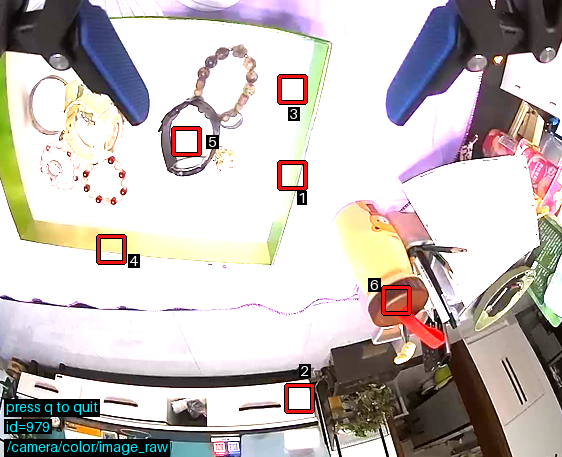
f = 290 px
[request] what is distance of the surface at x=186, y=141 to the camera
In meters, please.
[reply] Approximately 0.259m.
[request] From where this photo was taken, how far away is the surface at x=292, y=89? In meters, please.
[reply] Approximately 0.242m.
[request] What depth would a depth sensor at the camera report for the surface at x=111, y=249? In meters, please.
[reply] Approximately 0.243m.
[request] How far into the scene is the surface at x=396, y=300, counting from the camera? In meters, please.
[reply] Approximately 0.243m.
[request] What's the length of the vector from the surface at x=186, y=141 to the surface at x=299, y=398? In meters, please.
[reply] Approximately 1.620m.
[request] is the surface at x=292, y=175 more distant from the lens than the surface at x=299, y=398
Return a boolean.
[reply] False
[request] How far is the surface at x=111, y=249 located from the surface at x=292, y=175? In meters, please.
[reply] Approximately 0.182m.
